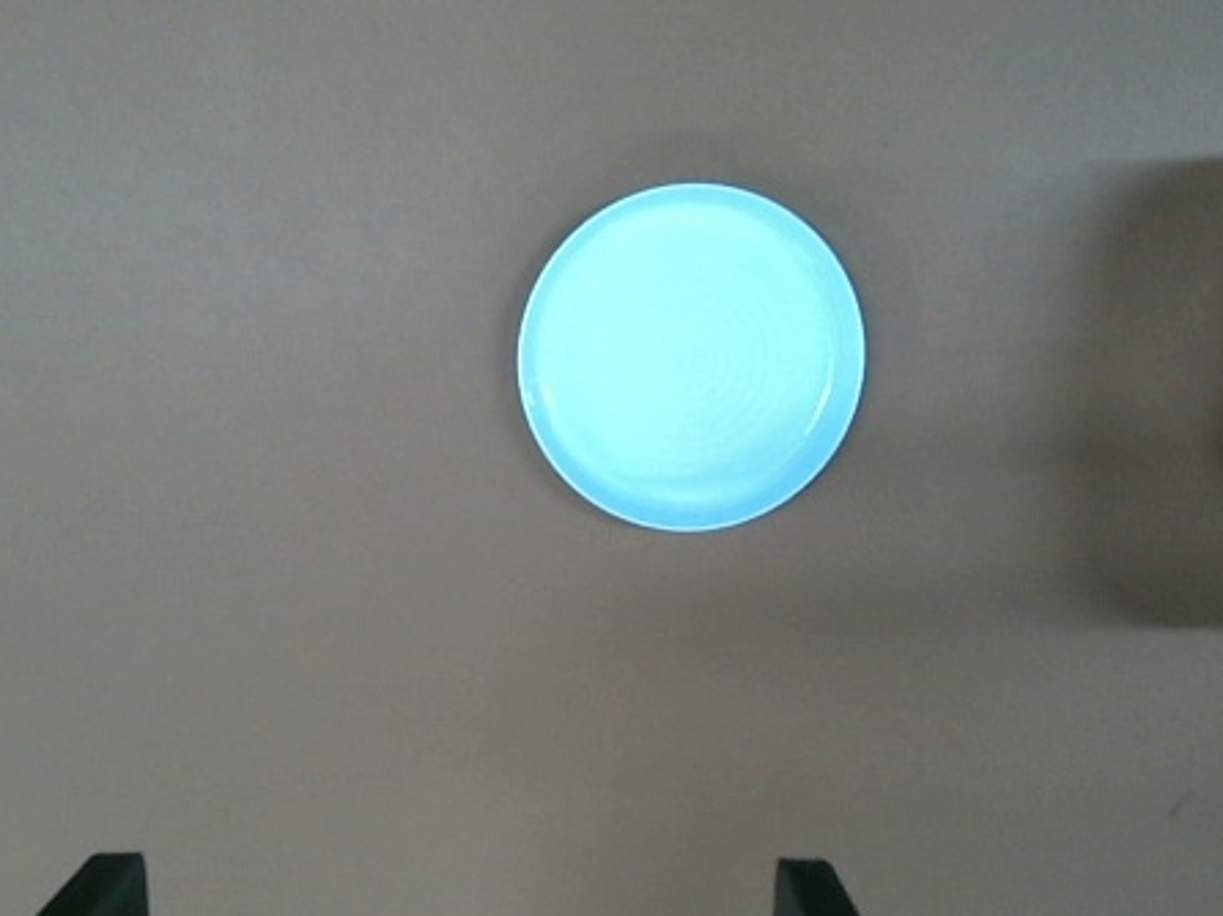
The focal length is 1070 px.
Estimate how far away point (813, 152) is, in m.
0.564
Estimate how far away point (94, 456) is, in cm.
61.2
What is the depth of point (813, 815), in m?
0.633
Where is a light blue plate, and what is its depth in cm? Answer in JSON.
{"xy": [692, 338], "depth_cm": 58.0}
